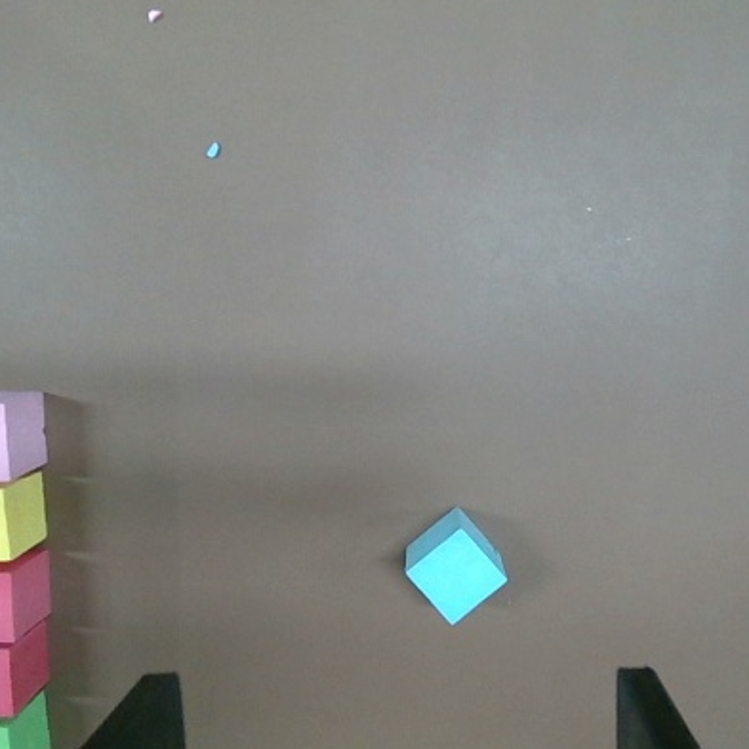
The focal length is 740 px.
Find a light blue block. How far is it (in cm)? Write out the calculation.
Pixel: (452, 561)
Edges: (426, 532), (483, 600)
Size in the image = √((483 - 426)² + (600 - 532)²) = 89 px
Physical size ≈ 7.2 cm
Depth = focal length × physical size / size in the image = 740 × 7.2 / 89 = 59.9 cm
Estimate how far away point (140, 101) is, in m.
0.58
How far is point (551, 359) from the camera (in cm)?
62.1
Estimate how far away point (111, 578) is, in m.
0.64
